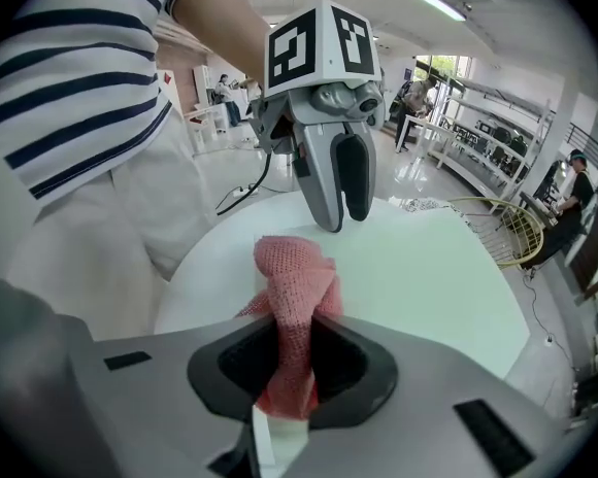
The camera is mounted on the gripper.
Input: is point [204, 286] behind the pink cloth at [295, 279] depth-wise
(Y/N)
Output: Y
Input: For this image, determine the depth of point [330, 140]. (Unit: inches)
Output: 4.6in
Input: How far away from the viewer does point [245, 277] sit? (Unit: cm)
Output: 19.5cm
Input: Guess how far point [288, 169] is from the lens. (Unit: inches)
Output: 69.9in
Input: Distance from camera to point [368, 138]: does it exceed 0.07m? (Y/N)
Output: Y
